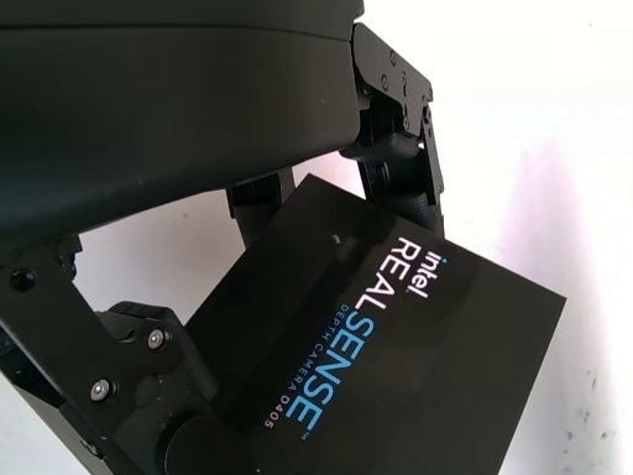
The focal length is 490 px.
* **the spot at (x=51, y=465) camera range (metres):** 0.22
* **the spot at (x=560, y=393) camera range (metres):** 0.30
* **the spot at (x=597, y=334) camera range (metres):** 0.31
* **the spot at (x=563, y=239) camera range (metres):** 0.32
* **the spot at (x=568, y=58) camera range (metres):** 0.33
* **the spot at (x=568, y=384) camera range (metres):** 0.30
* **lens-to-spot at (x=556, y=100) distance (metres):** 0.33
* **the spot at (x=556, y=100)–the spot at (x=560, y=393) distance (metres):** 0.19
